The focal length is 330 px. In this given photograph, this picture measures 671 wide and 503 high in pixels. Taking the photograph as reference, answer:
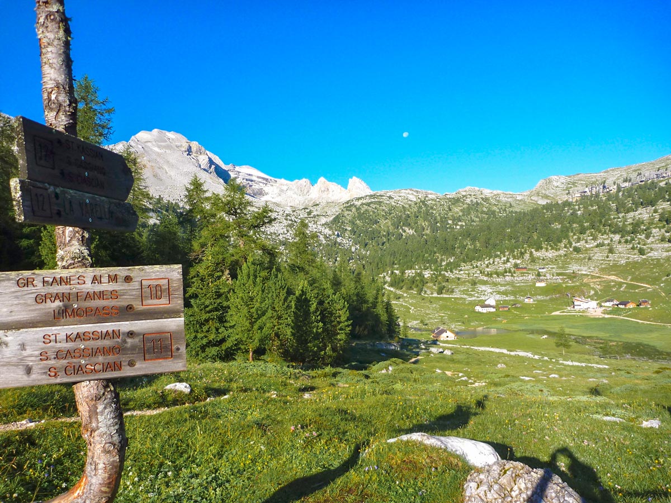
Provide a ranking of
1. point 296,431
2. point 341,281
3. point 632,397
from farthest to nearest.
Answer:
1. point 341,281
2. point 632,397
3. point 296,431

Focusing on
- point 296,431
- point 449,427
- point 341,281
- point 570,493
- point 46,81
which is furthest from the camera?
point 341,281

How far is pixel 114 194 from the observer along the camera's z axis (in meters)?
4.63

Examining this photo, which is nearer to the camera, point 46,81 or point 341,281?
point 46,81

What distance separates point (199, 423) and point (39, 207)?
7.41 metres

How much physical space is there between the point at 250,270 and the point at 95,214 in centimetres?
3263

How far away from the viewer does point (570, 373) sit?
4938cm

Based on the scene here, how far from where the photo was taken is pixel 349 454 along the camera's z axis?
7.77 meters

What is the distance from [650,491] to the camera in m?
6.85

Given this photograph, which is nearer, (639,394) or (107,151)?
(107,151)

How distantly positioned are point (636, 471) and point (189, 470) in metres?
10.2

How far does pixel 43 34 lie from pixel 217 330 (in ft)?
101

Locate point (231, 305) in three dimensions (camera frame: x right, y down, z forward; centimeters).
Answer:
(-1013, 527, 3269)

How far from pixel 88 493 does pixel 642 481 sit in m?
10.5

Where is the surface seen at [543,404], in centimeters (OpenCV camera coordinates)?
(1031, 760, 1656)

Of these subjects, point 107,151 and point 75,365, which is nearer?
point 75,365

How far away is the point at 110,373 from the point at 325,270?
67.3 metres

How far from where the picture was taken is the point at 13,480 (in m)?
5.93

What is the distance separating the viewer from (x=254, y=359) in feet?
112

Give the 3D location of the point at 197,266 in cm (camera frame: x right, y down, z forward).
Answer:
(-1514, 162, 3662)

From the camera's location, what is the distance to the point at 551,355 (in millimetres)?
74312

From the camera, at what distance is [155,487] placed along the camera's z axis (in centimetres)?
622

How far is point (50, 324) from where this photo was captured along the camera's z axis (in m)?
3.73
